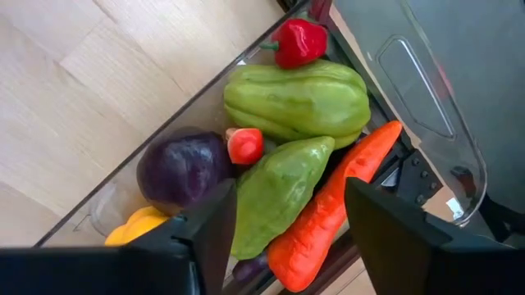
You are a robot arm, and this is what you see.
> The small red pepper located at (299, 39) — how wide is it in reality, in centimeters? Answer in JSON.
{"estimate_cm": 3.5}
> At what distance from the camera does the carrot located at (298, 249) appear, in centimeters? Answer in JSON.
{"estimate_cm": 19.1}
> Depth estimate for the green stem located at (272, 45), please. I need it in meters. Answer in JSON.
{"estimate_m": 0.180}
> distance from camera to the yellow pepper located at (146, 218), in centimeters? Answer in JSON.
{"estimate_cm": 19.0}
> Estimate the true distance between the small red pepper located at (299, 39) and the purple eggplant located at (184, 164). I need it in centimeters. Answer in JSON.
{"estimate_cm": 10.8}
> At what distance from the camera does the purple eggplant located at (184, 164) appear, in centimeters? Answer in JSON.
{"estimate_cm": 17.7}
